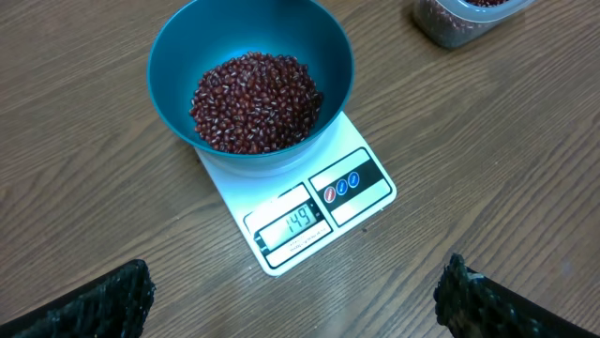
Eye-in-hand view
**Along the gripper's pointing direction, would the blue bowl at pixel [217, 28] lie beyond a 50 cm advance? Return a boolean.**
False

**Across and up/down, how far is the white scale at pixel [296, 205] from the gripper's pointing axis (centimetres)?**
0.4 left, 8.7 down

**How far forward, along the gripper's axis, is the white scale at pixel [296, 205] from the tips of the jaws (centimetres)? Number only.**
17.8

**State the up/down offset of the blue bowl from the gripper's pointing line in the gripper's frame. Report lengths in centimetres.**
6.6 up

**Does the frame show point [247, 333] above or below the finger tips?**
Below

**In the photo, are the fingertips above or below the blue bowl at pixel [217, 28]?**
Below

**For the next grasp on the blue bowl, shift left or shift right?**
left

